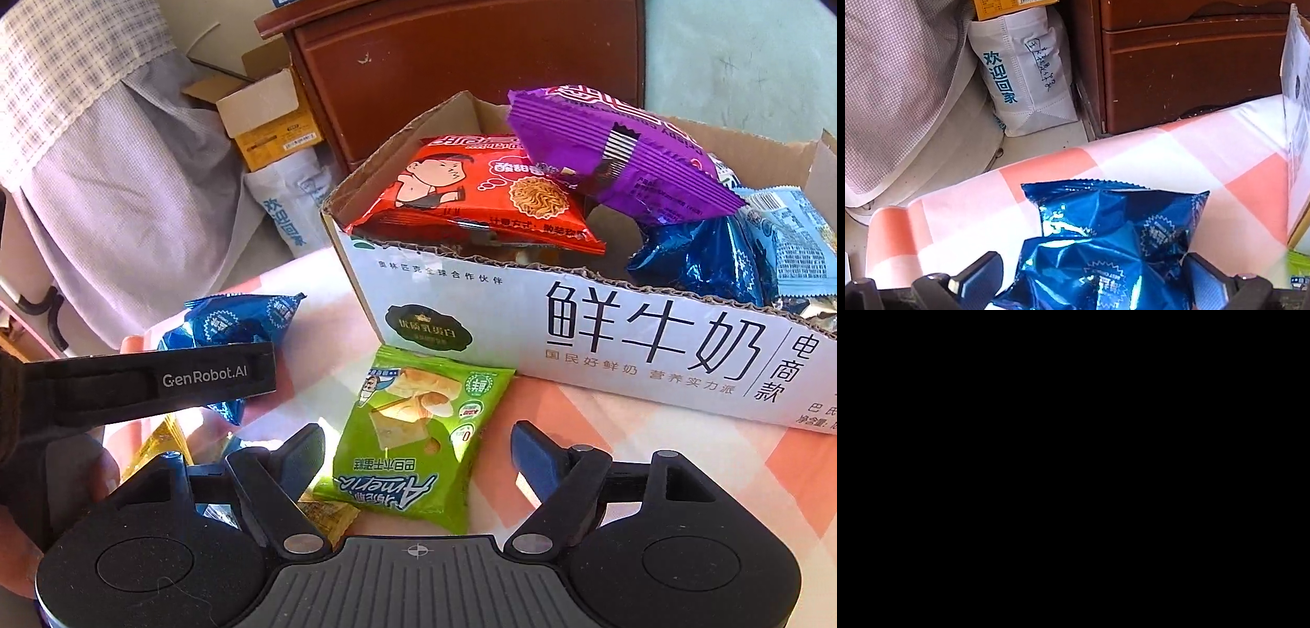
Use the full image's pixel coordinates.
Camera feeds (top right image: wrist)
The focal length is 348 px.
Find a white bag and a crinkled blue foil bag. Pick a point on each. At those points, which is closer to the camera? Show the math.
White bag: pixel (1023, 77), depth ≈ 55.6 cm
Crinkled blue foil bag: pixel (1101, 263), depth ≈ 12.0 cm
Depths: 12.0 < 55.6
Closer: crinkled blue foil bag
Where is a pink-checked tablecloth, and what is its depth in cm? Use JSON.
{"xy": [1143, 157], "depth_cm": 21.6}
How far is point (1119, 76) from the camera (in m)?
0.457
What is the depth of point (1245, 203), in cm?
18.8
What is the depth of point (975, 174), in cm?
59.7
